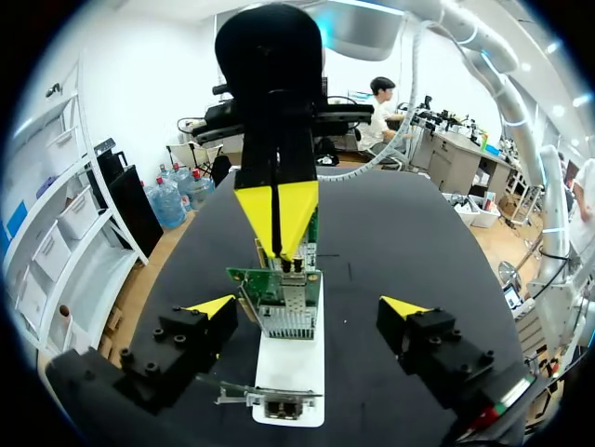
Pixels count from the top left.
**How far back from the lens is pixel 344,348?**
approximately 21.0 cm

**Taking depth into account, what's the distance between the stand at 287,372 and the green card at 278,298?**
approximately 11.8 cm

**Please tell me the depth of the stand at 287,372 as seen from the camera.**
approximately 18.1 cm

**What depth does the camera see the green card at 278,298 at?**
approximately 14.5 cm

